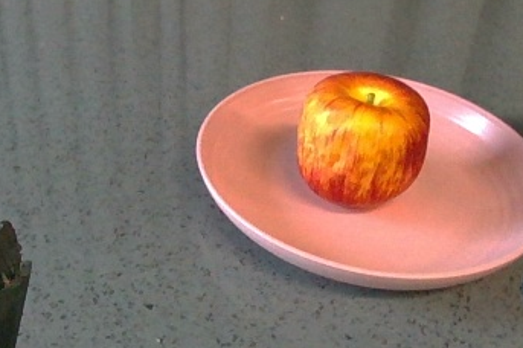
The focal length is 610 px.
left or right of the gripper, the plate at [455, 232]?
right

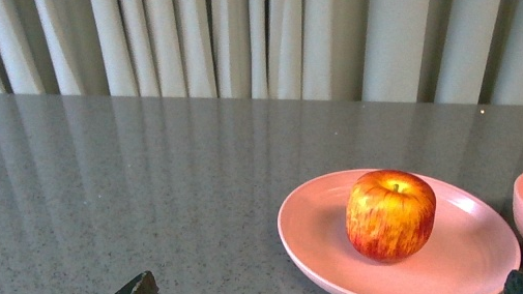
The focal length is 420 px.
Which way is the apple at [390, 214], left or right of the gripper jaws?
right

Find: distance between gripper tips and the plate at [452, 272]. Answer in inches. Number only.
10.2

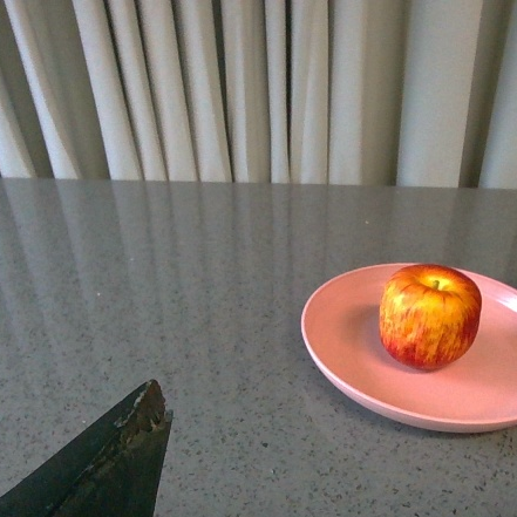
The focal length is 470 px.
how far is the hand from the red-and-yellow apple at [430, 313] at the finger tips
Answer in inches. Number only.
8.2

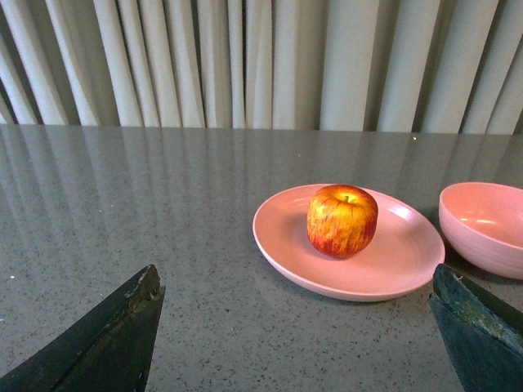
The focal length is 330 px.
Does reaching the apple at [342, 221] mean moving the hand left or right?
right

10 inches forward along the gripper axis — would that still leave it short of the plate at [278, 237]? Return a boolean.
False

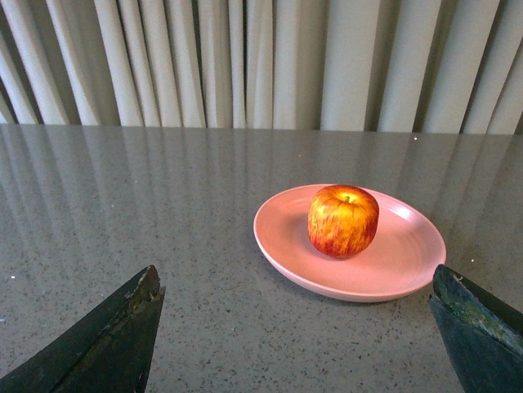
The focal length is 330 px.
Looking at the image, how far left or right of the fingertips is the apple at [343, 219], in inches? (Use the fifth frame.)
right 2.6

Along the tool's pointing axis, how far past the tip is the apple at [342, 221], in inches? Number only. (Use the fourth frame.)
6.8

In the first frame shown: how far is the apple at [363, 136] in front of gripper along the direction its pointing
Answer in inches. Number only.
6.8

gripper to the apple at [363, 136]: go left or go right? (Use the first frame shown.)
right

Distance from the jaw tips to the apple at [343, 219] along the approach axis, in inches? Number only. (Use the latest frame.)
6.8

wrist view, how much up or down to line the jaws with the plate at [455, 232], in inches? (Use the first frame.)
down 5.9

